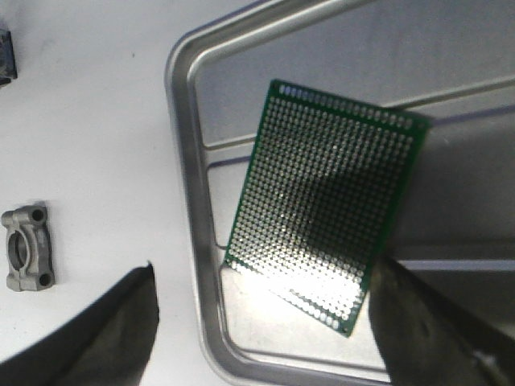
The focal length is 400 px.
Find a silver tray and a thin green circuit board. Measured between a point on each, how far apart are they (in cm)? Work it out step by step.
Silver tray: at (437, 59), depth ≈ 12.0 cm
Thin green circuit board: at (333, 158), depth ≈ 13.9 cm
Difference across the image ≈ 3.9 cm
Depth difference = 13.9 - 12.0 = 1.9 cm
Total distance = sqrt(difference across the image^2 + depth difference^2) = sqrt(3.9^2 + 1.9^2) = 4.3 cm
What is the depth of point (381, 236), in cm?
13.2
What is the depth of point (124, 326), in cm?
9.1
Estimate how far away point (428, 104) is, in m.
0.122
